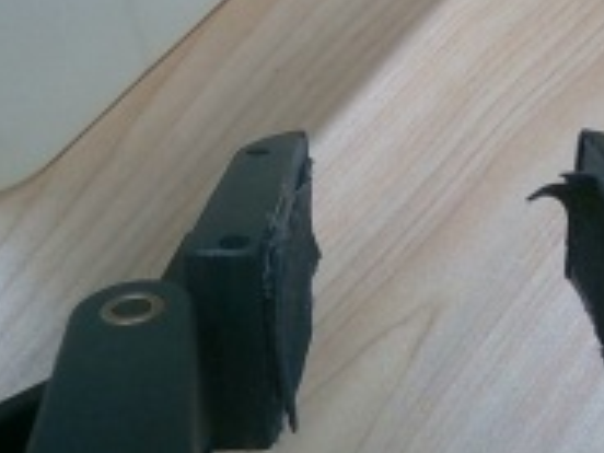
Along the camera's viewing axis, point (441, 50) is 7.3 inches out.
Measured from the camera, point (428, 50) is 7.3 inches away.
Looking through the camera, point (323, 352) is about 6.5 inches away.
Seen from the camera, point (224, 274) lies at a depth of 3.1 inches.
Of the two, point (142, 428) and point (536, 178), the farther is point (536, 178).
The depth of point (34, 215) is 6.8 inches.
The estimated distance from point (323, 352) to point (428, 50) is 3.3 inches.
